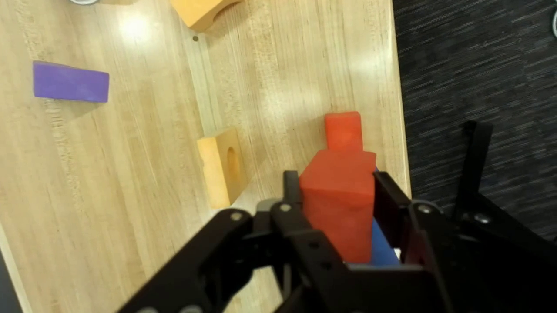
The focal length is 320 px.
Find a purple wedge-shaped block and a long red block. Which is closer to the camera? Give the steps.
Purple wedge-shaped block: pixel (62, 81), depth ≈ 37.0 cm
Long red block: pixel (337, 183), depth ≈ 15.7 cm
Depths: 15.7 < 37.0
Answer: long red block
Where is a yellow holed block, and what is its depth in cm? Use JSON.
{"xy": [219, 144], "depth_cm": 32.3}
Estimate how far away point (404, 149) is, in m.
0.365
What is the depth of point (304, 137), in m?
0.379
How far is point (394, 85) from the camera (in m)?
0.352
